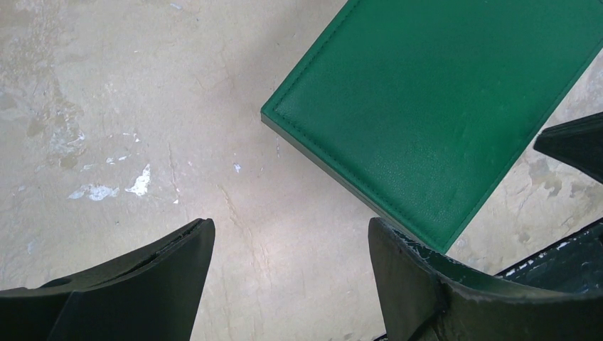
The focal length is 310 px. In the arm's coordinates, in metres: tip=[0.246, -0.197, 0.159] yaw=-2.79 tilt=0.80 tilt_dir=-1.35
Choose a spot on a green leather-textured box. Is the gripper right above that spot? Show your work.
Green leather-textured box: at (419, 95)
Where the gripper would land: (276, 193)
Gap right in the image ≈ 0.093 m
Gap up in the image ≈ 0.077 m
Image right, in the arm's axes = (cos(yaw), sin(yaw)) = (cos(-2.79), sin(-2.79)) = (-0.939, -0.344)
Image up, in the arm's axes = (-sin(yaw), cos(yaw)) = (0.344, -0.939)
Move = gap right * image right + gap up * image up = 0.093 * (-0.939, -0.344) + 0.077 * (0.344, -0.939) = (-0.061, -0.104) m
Goal = tip + move = (0.246, -0.197) + (-0.061, -0.104) = (0.185, -0.301) m
Length of the move = sqrt((-0.061)^2 + (-0.104)^2) = 0.121 m
Lined up (within 0.02 m)? 0.121 >= 0.02, so no
